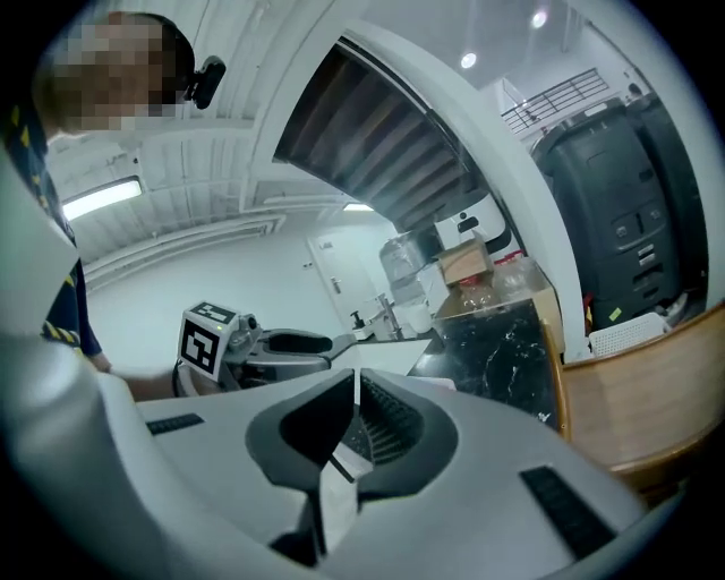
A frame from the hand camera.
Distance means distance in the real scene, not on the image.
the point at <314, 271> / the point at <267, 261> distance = 2.7 feet.
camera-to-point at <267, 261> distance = 8.3 feet.
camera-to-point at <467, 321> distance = 1.5 feet.
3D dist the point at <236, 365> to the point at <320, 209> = 10.8 feet.
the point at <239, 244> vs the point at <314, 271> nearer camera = The point at <239, 244>.
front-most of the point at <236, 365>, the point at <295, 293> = The point at <236, 365>.
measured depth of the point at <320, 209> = 9.9 feet.
